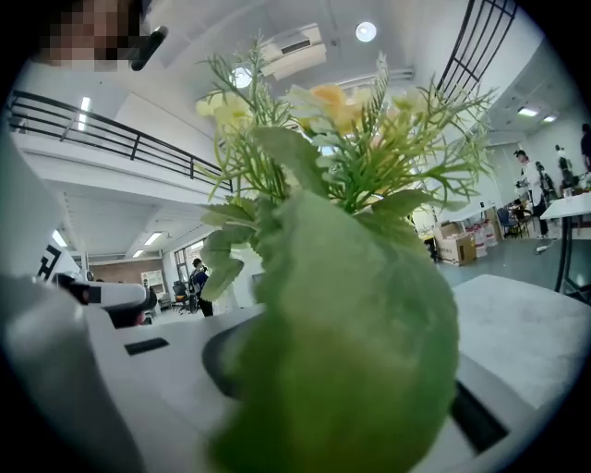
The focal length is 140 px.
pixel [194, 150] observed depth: 2.777 m
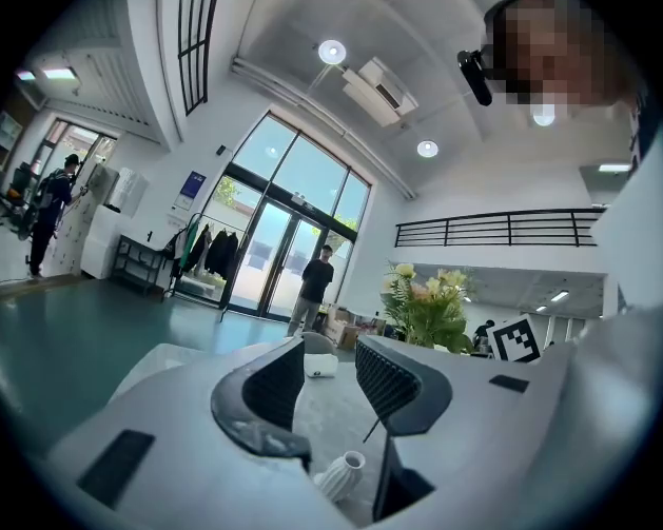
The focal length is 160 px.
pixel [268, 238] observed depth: 3.199 m
